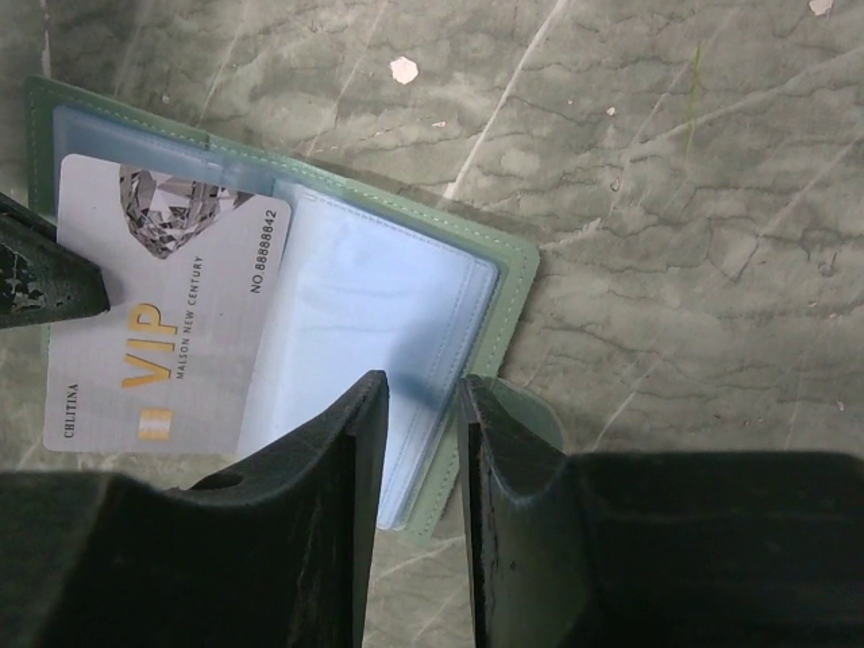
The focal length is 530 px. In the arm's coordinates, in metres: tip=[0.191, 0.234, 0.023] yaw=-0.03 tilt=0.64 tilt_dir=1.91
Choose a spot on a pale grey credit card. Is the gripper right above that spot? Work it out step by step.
Pale grey credit card: at (162, 324)
Spot straight below the gripper: (435, 374)
Offset right in the picture ≈ -0.073 m
Offset up in the picture ≈ 0.015 m
Picture right, in the arm's axes = (cos(yaw), sin(yaw)) = (cos(-0.03), sin(-0.03)) = (1.000, -0.030)
Picture up, in the arm's axes = (-sin(yaw), cos(yaw)) = (0.030, 1.000)
Move = offset right * picture right + offset up * picture up = -0.073 * (1.000, -0.030) + 0.015 * (0.030, 1.000) = (-0.073, 0.017) m
New position = tip + move = (0.191, 0.234) + (-0.073, 0.017) = (0.118, 0.251) m
Length of the move = sqrt((-0.073)^2 + 0.017^2) = 0.075 m
Lined up (within 0.02 m)? 0.075 >= 0.02, so no
